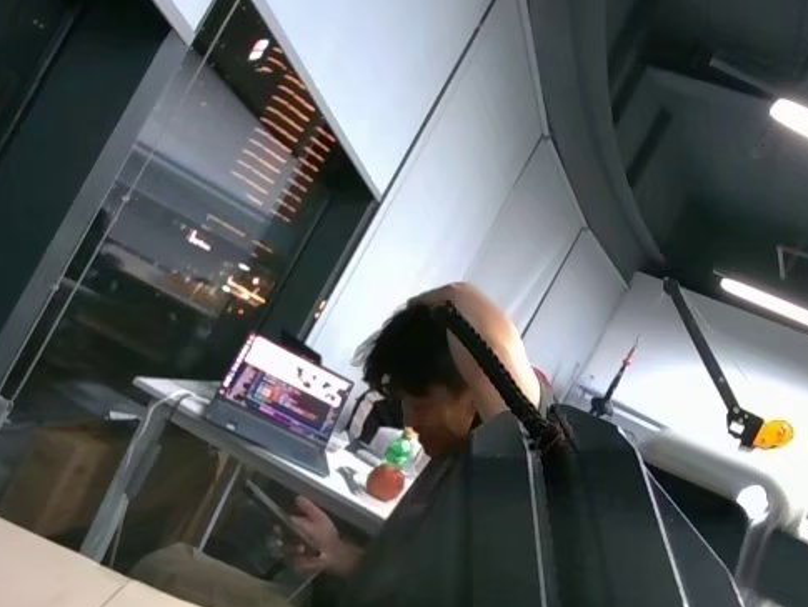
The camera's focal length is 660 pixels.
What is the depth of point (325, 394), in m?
1.614
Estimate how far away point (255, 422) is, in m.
1.488
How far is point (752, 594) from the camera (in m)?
0.143
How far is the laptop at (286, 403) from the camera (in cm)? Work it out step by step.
Physical size ≈ 27.4 cm
Edge pixels: (227, 374), (333, 427)
Apparent size = √((333 - 227)² + (427 - 374)²) = 119 px
Depth = focal length × physical size / apparent size = 660 × 27.4 / 119 = 152.0 cm
